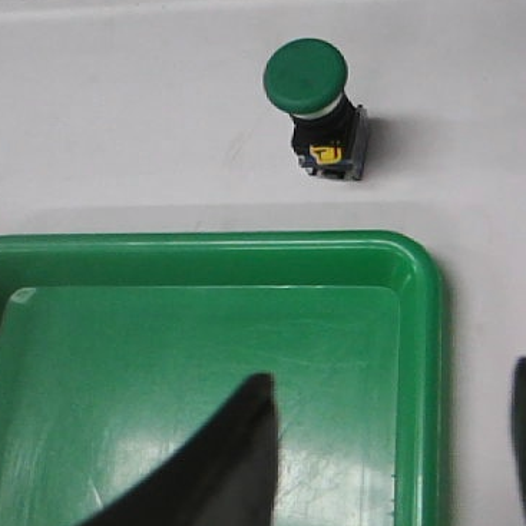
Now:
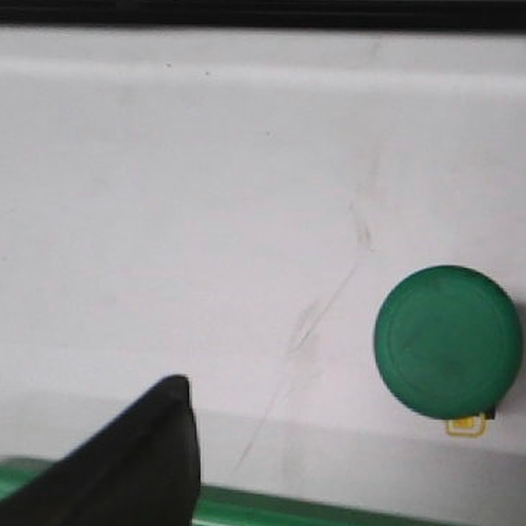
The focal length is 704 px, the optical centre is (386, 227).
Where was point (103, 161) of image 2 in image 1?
[92, 66]
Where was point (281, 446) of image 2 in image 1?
[220, 217]
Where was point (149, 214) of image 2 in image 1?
[125, 95]
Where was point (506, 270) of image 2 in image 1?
[364, 101]
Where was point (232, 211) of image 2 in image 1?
[183, 87]
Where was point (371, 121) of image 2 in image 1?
[275, 24]
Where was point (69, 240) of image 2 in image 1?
[69, 116]
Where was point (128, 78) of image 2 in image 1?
[108, 15]
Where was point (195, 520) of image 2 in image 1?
[163, 241]
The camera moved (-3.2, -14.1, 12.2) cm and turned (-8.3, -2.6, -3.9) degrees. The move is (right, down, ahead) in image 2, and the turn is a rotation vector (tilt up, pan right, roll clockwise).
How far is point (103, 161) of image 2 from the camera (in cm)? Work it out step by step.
Same point in image 1: (92, 66)
Lens distortion: small
Without the rotation = (92, 66) rotated by (8.3, 2.6, 3.9) degrees = (131, -61)
Shift in y = -61 - 161 = -222 px
Pixels from centre = -61 - 227 = -288 px
Depth = (focal length · move down - pixels from centre · move ahead) / shift = (704 · (-14.1) - (-288) · 12.2) / (-222) = (-9926.4 - (-3513.6)) / (-222) = -6412.8 / (-222) = 28.9 cm
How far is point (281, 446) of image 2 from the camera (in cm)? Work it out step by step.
Same point in image 1: (220, 217)
Lens distortion: small
Without the rotation = (220, 217) rotated by (8.3, 2.6, 3.9) degrees = (256, 104)
Shift in y = 104 - 446 = -342 px
Pixels from centre = 104 - 227 = -123 px
Depth = (focal length · move down - pixels from centre · move ahead) / shift = (704 · (-14.1) - (-123) · 12.2) / (-342) = (-9926.4 - (-1500.6)) / (-342) = -8425.8 / (-342) = 24.6 cm
